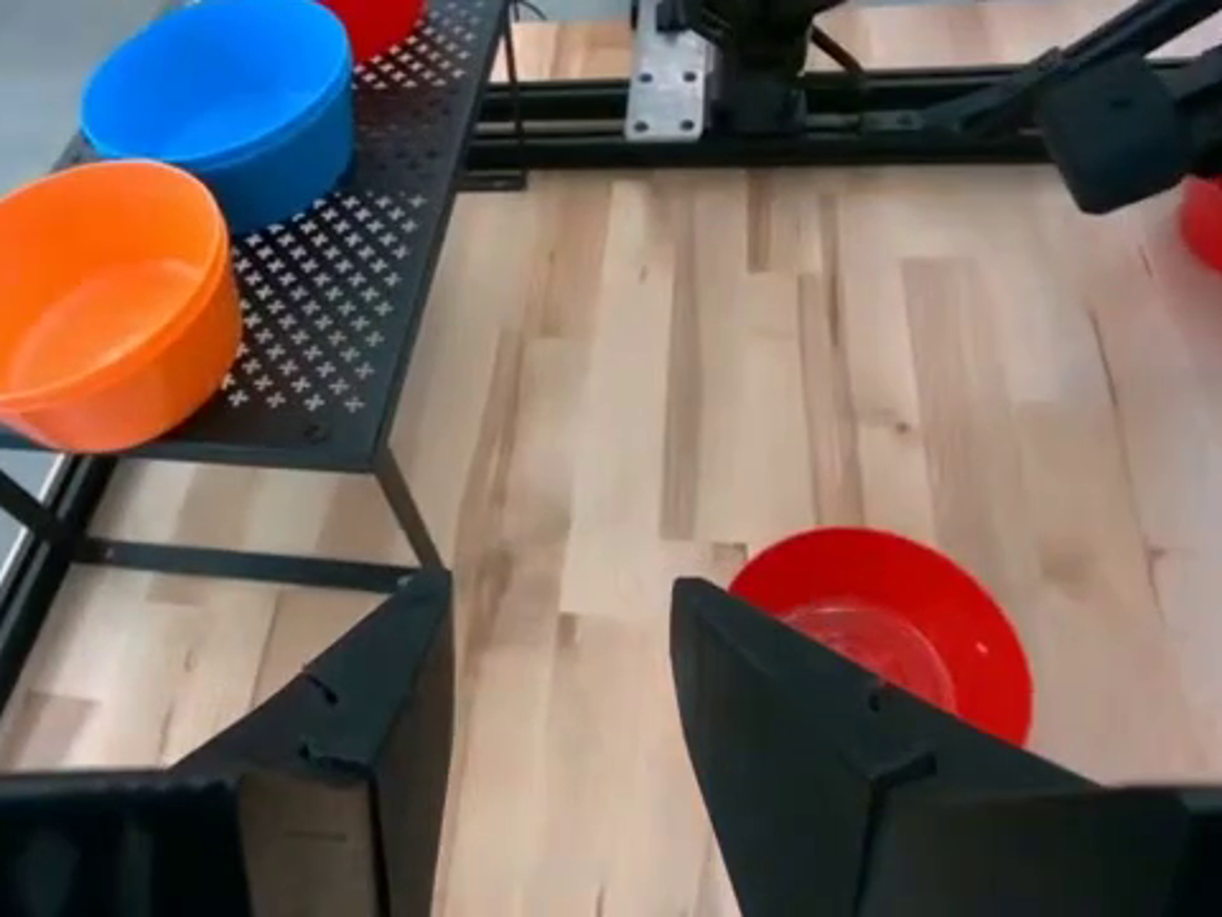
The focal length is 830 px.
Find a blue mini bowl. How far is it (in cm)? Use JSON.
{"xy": [220, 98], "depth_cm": 40.1}
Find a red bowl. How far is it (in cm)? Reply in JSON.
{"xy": [864, 589], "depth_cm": 36.7}
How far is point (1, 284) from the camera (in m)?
0.324
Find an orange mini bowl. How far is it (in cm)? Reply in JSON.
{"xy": [72, 301], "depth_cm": 34.3}
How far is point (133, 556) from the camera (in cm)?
44.6
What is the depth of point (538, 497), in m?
0.433
